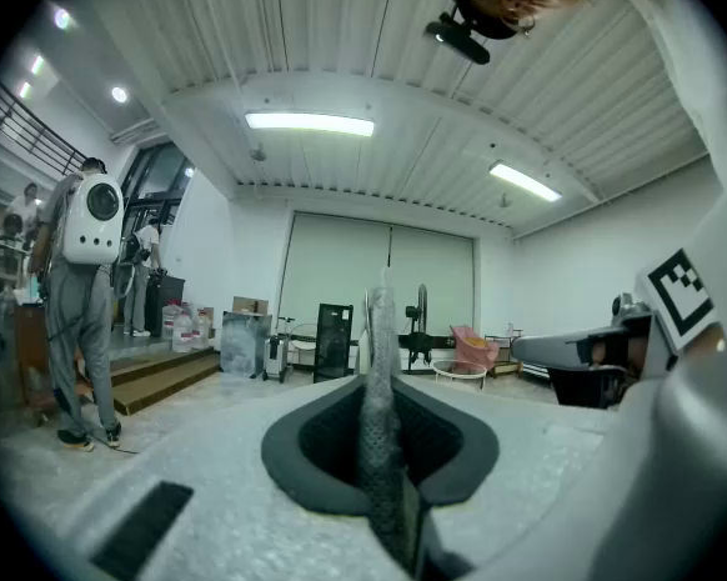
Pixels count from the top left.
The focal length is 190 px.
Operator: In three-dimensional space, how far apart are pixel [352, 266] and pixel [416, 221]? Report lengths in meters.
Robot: From pixel [352, 266] to pixel [416, 221] it is 1.42 meters.
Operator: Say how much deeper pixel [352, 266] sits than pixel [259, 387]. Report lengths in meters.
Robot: Measured from the camera, pixel [352, 266] sits behind pixel [259, 387] by 1.27 meters.
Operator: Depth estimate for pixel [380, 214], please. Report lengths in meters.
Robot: Along the camera's viewing axis, pixel [380, 214] is 3.12 meters out.
